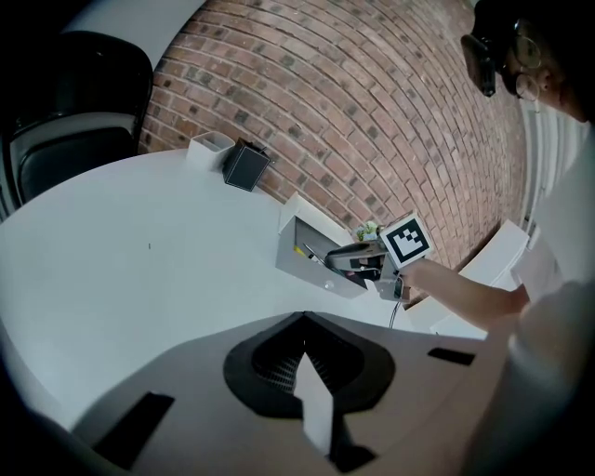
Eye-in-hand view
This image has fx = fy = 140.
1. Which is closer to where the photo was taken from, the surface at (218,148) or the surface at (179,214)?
The surface at (179,214)
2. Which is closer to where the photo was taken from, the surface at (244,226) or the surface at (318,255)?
The surface at (244,226)
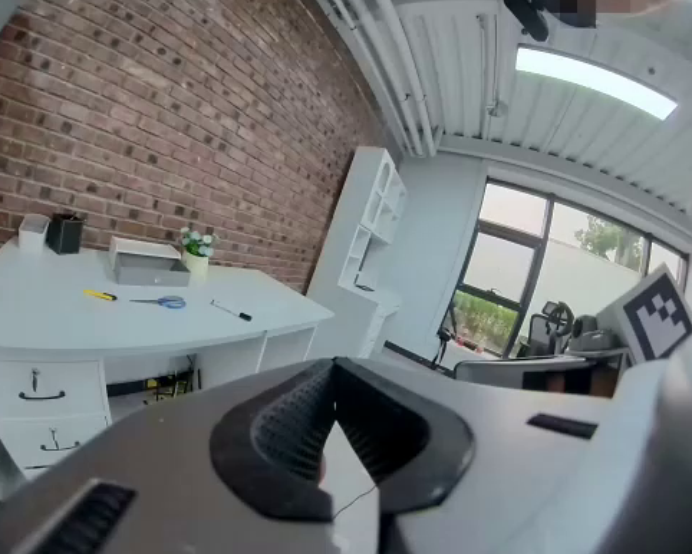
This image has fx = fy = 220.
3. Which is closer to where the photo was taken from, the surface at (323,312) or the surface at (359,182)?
The surface at (323,312)
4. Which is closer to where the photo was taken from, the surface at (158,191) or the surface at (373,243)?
The surface at (158,191)
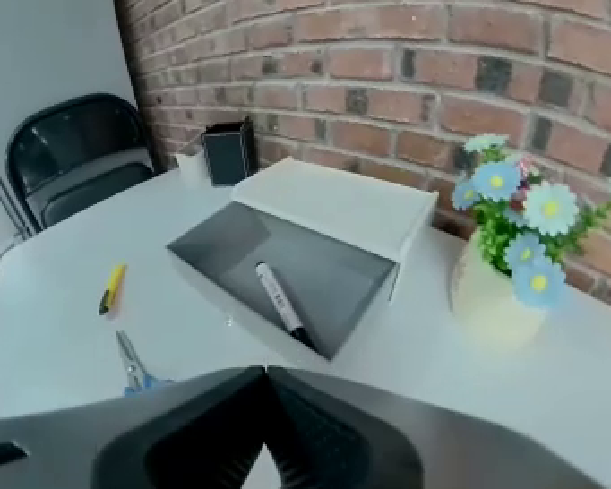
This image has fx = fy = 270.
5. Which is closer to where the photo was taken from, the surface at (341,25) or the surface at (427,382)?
The surface at (427,382)
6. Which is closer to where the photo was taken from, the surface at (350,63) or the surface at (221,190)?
The surface at (350,63)
